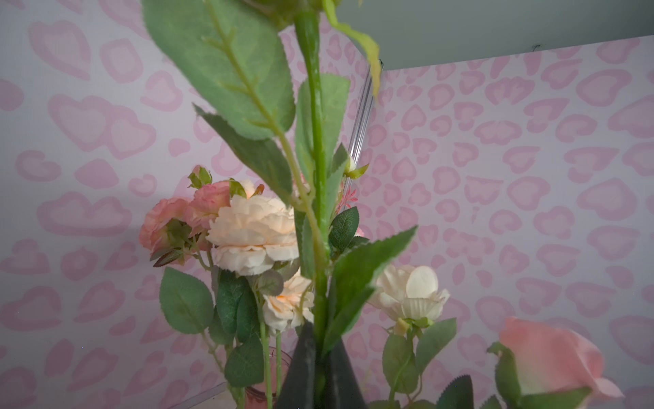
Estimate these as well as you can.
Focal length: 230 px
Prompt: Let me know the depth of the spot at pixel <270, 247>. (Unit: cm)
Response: 15.1 centimeters.

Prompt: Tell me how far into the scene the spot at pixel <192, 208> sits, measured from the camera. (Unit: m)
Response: 0.231 meters.

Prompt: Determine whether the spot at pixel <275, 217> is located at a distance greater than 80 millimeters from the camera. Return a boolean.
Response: True

